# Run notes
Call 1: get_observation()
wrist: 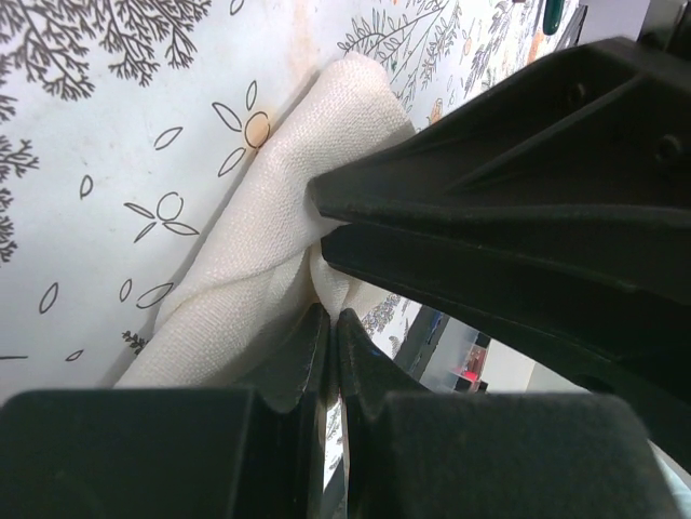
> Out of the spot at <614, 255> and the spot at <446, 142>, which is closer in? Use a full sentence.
Out of the spot at <614, 255> and the spot at <446, 142>, closest to the camera is the spot at <614, 255>.
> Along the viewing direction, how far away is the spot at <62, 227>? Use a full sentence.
The estimated depth of the spot at <62, 227> from the camera is 74 mm.
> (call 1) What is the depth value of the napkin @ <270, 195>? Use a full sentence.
The depth of the napkin @ <270, 195> is 107 mm.
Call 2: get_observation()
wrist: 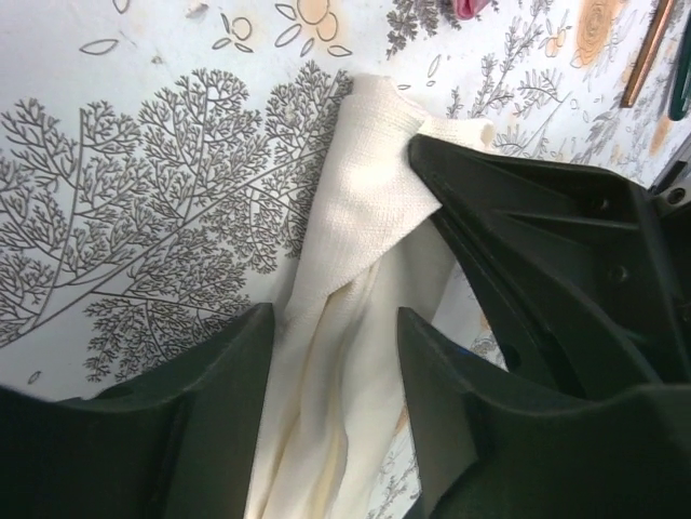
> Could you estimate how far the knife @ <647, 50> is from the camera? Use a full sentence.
The distance between the camera and the knife @ <647, 50> comes out to 285 mm.
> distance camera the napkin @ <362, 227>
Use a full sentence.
Seen from the camera, the napkin @ <362, 227> lies at a depth of 138 mm.
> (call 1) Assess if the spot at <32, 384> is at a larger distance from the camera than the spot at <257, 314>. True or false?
False
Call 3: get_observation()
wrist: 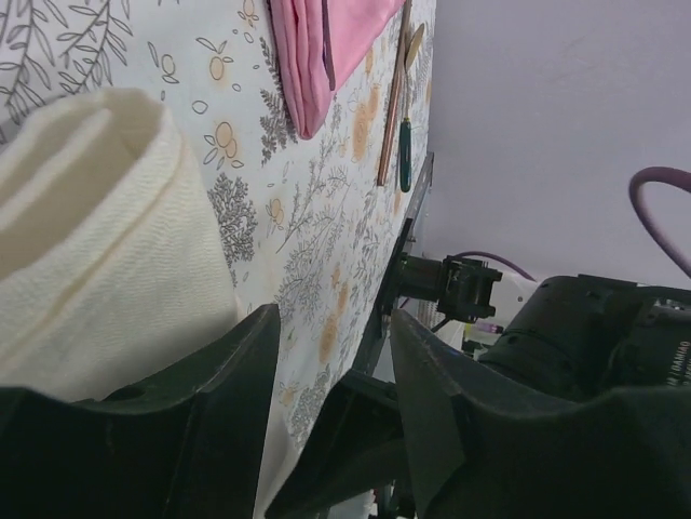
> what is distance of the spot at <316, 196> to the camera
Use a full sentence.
The spot at <316, 196> has a depth from the camera of 275 mm.
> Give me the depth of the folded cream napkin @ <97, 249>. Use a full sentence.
Seen from the camera, the folded cream napkin @ <97, 249> lies at a depth of 95 mm.
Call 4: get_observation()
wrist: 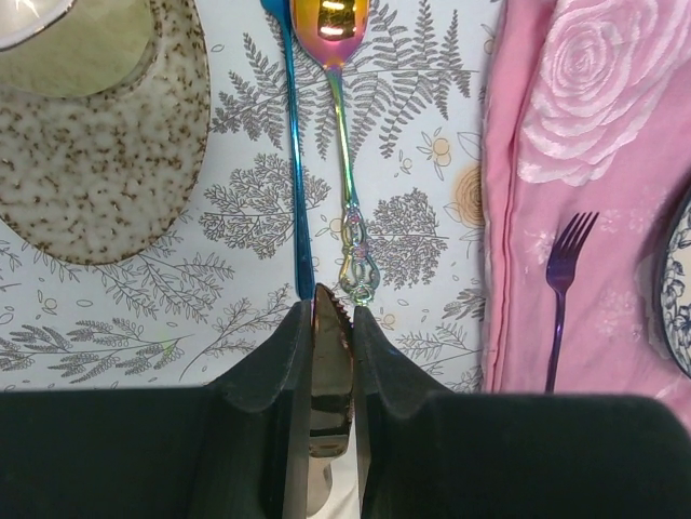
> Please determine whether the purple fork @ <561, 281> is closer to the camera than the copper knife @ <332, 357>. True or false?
False
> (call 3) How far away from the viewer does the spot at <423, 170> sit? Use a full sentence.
The range from the camera to the spot at <423, 170> is 744 mm.
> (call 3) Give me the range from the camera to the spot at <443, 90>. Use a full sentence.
The distance from the camera to the spot at <443, 90> is 702 mm.
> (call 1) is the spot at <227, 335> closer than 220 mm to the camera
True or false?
True
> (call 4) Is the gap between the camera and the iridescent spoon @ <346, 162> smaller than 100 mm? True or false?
False
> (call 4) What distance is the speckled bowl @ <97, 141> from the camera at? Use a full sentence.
The scene depth at the speckled bowl @ <97, 141> is 211 mm.
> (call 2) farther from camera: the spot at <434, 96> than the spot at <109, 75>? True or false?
True
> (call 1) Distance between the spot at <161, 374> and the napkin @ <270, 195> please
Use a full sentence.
distance from the spot at <161, 374> to the napkin @ <270, 195> is roughly 50 mm
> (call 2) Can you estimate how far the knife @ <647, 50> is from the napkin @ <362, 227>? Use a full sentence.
The distance from the napkin @ <362, 227> to the knife @ <647, 50> is 283 mm.
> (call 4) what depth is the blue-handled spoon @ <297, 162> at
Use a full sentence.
Measured from the camera, the blue-handled spoon @ <297, 162> is 239 mm away.
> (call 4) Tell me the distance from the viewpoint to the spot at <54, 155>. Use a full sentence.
Along the camera's viewing axis, the spot at <54, 155> is 207 mm out.
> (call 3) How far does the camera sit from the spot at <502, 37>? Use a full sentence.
The camera sees the spot at <502, 37> at a depth of 620 mm.
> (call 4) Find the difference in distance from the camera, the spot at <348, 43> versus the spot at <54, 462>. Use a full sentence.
The extra depth of the spot at <348, 43> over the spot at <54, 462> is 187 mm.
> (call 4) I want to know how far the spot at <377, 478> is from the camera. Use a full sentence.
Measured from the camera, the spot at <377, 478> is 62 mm away.
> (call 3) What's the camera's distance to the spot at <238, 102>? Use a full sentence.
The spot at <238, 102> appears at a camera distance of 172 mm.
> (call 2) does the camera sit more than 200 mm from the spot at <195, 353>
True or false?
False
